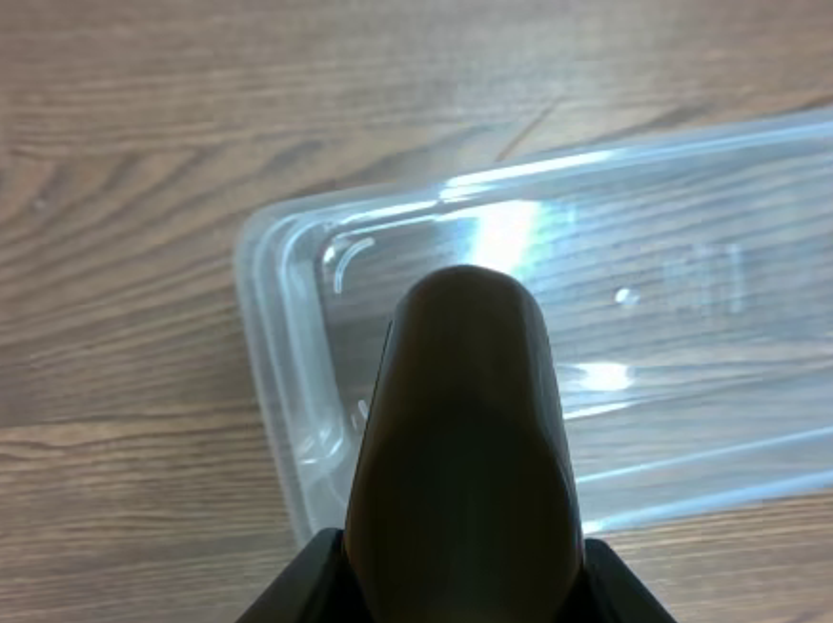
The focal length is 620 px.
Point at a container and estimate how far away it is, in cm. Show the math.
Position in the image: (790, 269)
Edge pixels: (646, 143), (705, 510)
Size in pixels = √((705 - 646)² + (510 - 143)²) = 372 px
Real size ≈ 19.6 cm
Depth = focal length × real size / size in pixels = 620 × 19.6 / 372 = 32.7 cm
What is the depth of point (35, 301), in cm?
29.0
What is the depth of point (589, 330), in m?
0.31
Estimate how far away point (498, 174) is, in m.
0.30
